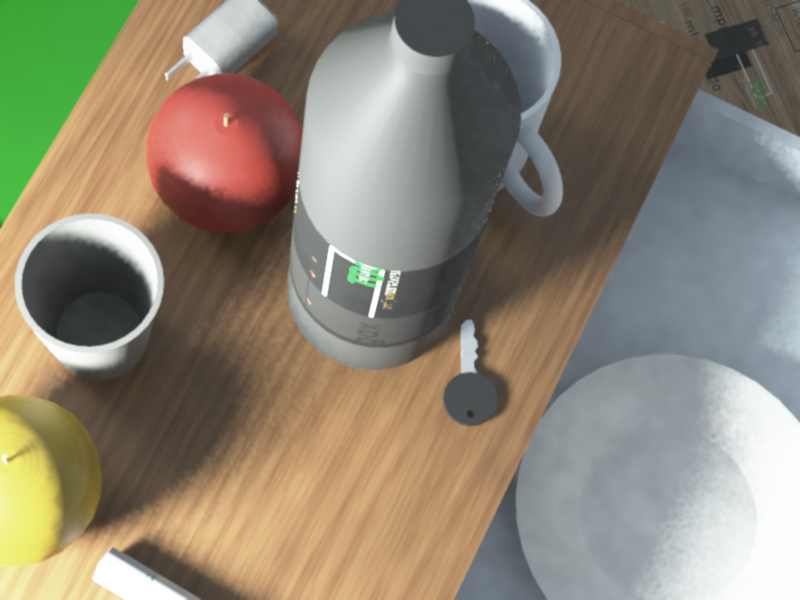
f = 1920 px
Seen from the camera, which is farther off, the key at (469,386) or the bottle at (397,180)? The key.
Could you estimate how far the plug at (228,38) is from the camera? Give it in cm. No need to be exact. 101 centimeters.
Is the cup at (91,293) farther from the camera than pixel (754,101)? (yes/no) No.
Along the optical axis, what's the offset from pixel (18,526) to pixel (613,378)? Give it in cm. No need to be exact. 18 centimeters.
